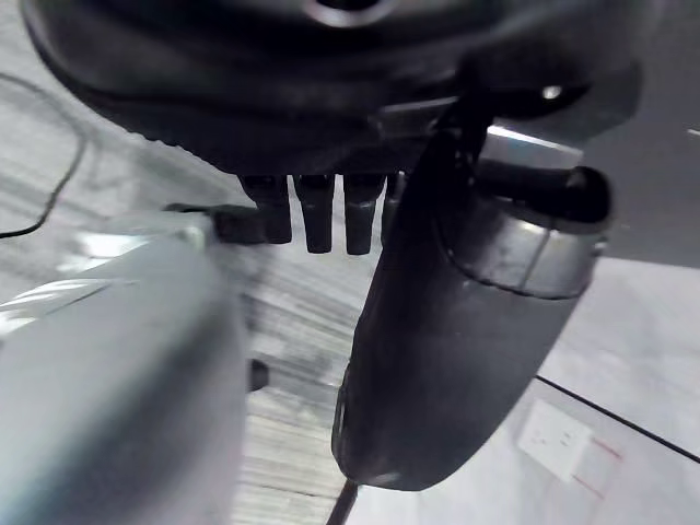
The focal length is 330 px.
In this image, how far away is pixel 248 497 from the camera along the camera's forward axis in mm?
717

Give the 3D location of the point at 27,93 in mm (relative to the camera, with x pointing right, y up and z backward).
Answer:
(-469, 254, -456)

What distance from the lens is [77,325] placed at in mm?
110

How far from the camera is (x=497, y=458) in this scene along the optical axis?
0.544m

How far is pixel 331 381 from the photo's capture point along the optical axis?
0.750 metres

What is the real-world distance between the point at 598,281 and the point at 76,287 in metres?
0.618

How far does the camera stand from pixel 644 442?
1.297 ft

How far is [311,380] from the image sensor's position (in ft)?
2.386

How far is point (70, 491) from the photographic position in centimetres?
10.0

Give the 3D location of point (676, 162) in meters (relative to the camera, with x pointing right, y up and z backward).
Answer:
(0.252, 0.091, -0.264)

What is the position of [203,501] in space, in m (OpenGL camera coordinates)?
(-0.051, -0.073, -0.107)

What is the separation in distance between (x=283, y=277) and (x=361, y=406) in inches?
24.07

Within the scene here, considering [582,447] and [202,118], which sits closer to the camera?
[202,118]

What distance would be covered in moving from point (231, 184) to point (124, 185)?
0.156m

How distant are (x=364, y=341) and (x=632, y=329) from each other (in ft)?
1.782

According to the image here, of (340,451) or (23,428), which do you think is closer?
(340,451)

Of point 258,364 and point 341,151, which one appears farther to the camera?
point 258,364

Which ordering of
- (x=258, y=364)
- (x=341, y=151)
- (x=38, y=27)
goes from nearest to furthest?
(x=38, y=27) → (x=341, y=151) → (x=258, y=364)

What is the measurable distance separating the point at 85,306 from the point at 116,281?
3.0 cm

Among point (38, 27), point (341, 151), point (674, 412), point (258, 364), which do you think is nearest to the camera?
point (38, 27)

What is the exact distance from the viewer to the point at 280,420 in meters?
0.716

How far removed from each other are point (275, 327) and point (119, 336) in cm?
57.5

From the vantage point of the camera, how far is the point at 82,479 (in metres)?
0.105
